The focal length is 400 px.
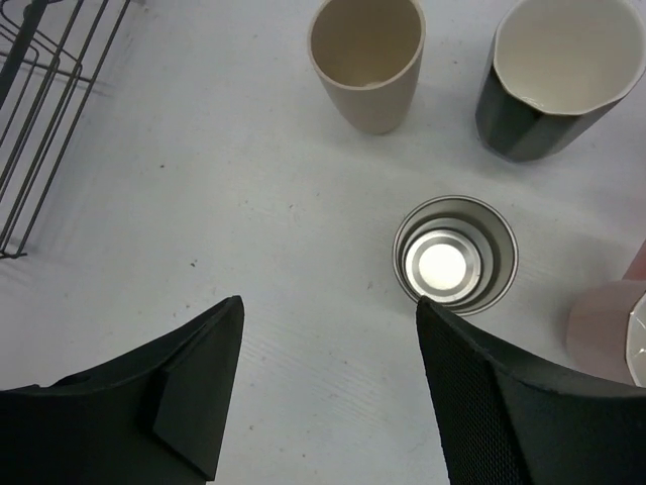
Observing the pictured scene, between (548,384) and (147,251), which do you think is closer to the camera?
(548,384)

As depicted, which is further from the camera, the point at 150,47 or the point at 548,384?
the point at 150,47

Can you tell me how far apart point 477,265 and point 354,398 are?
0.15 m

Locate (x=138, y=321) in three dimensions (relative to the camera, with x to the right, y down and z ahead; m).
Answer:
(-0.183, 0.069, 0.376)

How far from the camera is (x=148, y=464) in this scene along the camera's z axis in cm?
7.3

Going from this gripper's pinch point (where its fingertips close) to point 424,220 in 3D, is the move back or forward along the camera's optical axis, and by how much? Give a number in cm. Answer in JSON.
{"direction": "forward", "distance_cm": 13.7}

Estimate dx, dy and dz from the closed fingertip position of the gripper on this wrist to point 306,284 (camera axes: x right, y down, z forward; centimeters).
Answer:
(-2.0, 1.3, 20.0)

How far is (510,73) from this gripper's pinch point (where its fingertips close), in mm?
184

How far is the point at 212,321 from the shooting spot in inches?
4.41

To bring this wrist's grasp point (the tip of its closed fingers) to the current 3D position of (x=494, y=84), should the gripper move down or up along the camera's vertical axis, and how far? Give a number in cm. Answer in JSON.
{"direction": "up", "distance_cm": 11.9}

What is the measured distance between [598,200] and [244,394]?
0.34m

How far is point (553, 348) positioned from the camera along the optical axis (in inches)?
12.09

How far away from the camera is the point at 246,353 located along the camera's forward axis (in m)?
0.35

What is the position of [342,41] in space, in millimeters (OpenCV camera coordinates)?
(9, -155, 296)

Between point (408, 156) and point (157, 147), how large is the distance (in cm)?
24.7

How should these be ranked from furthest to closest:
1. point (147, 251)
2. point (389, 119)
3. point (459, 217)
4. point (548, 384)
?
1. point (147, 251)
2. point (389, 119)
3. point (459, 217)
4. point (548, 384)

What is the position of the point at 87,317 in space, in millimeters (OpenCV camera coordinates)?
(-240, 68, 387)

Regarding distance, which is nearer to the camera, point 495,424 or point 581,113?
point 495,424

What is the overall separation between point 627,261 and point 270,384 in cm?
30.6

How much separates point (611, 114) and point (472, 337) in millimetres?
323

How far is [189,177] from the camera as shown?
0.39 meters

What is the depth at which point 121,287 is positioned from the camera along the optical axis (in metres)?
0.38

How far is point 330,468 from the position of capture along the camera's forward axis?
327 millimetres

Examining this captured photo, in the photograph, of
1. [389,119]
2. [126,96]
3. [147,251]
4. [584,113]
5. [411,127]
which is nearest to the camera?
[584,113]

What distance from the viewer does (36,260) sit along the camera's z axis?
1.334 feet

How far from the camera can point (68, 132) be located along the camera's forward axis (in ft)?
1.37

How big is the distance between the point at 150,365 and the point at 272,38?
1.260ft
